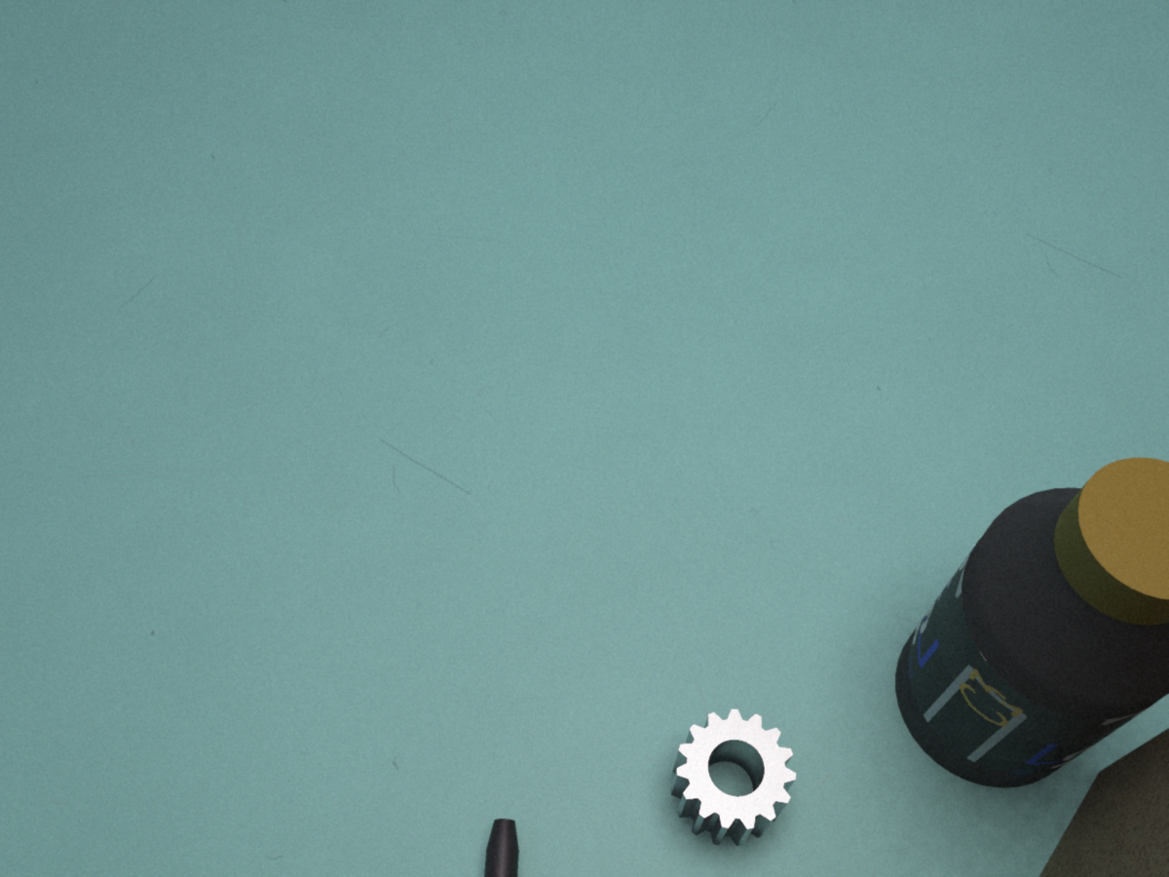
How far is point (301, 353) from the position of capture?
1.205 feet

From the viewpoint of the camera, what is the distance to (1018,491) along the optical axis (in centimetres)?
34.5

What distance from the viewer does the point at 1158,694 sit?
23.9cm

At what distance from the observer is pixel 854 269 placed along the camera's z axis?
0.39 m

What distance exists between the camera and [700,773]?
0.926 ft

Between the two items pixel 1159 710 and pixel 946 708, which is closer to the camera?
pixel 946 708

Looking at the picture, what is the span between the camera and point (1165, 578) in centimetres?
21.7

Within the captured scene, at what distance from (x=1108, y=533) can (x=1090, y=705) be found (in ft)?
0.14

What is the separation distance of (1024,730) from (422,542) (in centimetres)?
16.7

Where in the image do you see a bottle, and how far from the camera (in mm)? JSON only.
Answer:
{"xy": [1046, 630], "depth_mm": 237}

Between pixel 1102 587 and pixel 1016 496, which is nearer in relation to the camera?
pixel 1102 587

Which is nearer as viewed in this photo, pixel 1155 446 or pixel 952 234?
pixel 1155 446

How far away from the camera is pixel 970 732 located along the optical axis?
0.28 m

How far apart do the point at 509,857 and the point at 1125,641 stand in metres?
0.15

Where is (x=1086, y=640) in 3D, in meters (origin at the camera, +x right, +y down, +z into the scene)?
(0.100, 0.040, 0.233)

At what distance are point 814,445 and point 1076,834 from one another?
12.7 cm

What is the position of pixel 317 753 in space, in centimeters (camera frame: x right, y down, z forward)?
(-7.0, 8.2, 30.6)

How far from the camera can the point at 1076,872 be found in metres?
0.26
